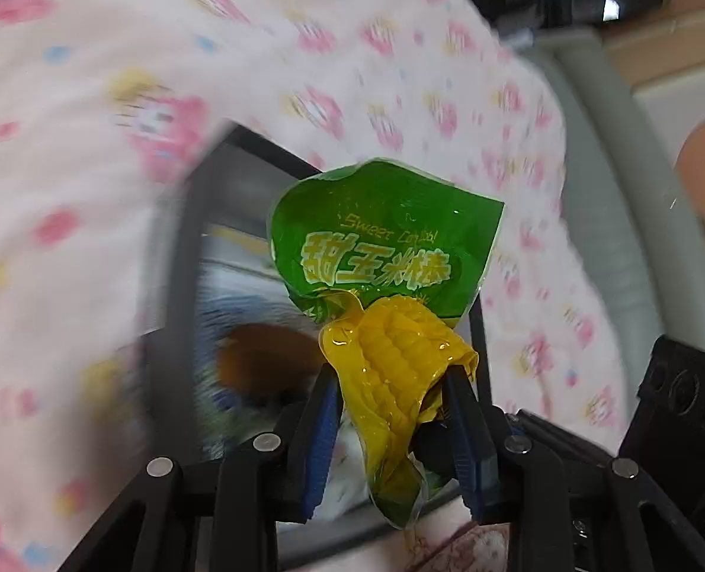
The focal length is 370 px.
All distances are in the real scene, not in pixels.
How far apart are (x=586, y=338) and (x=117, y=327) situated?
716mm

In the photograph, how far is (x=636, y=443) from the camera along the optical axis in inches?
5.45

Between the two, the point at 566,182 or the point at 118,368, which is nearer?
the point at 118,368

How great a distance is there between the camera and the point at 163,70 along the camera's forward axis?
0.23 meters

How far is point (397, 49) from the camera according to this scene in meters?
0.56

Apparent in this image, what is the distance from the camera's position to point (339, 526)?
214mm

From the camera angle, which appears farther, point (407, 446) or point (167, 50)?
point (167, 50)

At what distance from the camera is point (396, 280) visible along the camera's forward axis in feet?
0.46

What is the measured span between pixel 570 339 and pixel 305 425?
2.126ft

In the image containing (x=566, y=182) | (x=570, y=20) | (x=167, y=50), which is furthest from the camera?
(x=570, y=20)

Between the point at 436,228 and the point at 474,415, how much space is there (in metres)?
0.07

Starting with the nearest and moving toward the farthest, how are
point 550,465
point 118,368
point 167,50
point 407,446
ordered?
point 550,465 < point 407,446 < point 118,368 < point 167,50

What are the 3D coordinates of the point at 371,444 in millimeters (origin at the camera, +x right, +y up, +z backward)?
(5, -51, -110)

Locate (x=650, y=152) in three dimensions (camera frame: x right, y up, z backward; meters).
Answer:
(0.903, 0.418, -0.789)

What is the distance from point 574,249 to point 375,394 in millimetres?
878

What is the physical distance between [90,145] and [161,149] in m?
0.06

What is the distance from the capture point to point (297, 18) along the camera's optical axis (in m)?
0.41

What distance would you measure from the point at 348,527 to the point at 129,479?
14.9cm

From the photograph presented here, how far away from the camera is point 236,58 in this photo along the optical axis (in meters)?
0.29

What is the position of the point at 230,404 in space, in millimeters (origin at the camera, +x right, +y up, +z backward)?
(-76, -72, -208)

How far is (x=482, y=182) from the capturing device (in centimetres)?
65.5

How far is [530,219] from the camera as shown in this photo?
0.71 meters

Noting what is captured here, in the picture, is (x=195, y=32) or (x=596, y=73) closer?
(x=195, y=32)
